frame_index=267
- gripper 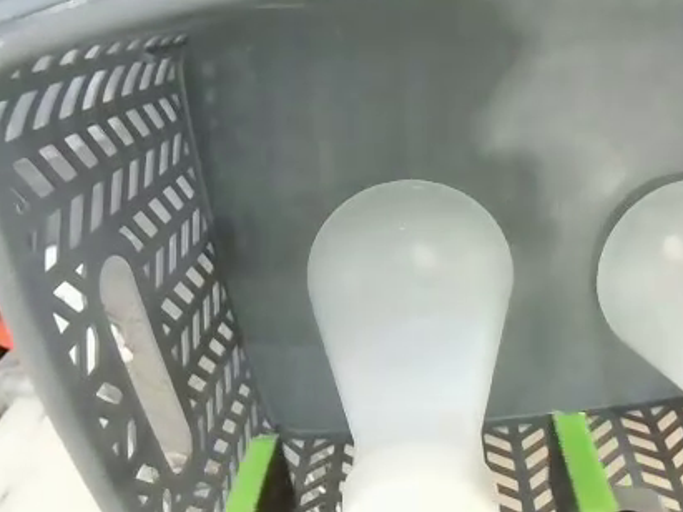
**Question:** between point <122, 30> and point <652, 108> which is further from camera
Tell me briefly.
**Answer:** Probably point <652, 108>.

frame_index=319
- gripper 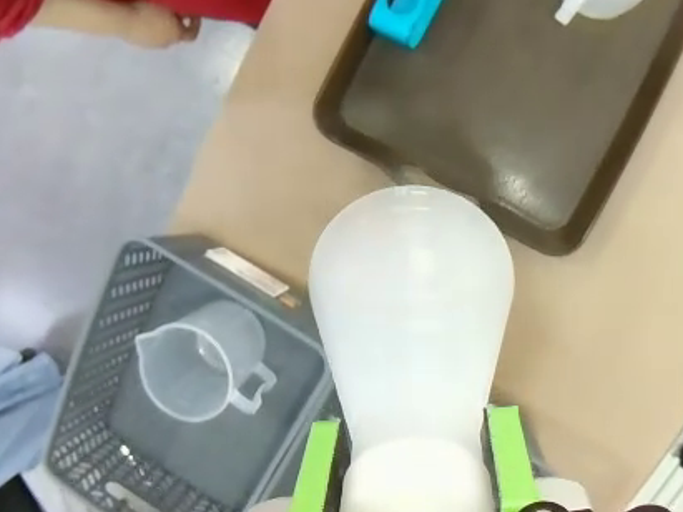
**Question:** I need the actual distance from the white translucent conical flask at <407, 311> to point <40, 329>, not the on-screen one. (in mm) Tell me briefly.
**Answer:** It's about 1914 millimeters.

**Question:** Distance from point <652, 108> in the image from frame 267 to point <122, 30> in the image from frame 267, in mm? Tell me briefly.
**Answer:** About 197 millimeters.

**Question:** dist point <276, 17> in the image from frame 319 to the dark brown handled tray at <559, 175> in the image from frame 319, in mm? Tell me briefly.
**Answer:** Looks like 322 millimeters.

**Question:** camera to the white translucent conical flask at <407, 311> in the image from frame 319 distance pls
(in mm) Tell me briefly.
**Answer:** 171 millimeters.

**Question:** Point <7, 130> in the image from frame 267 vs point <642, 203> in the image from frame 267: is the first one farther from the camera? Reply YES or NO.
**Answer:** NO

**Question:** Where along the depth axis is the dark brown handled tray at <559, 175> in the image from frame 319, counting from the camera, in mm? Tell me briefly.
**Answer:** Around 554 millimeters.

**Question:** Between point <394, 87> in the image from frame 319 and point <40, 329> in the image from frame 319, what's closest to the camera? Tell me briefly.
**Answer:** Point <394, 87> in the image from frame 319 sits closer.

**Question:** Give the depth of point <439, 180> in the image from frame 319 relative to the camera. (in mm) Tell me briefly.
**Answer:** Its depth is about 575 millimeters.

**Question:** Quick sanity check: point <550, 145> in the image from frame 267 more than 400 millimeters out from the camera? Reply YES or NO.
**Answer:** NO

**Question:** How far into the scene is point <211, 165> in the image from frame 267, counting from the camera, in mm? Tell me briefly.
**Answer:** About 244 millimeters from the camera.

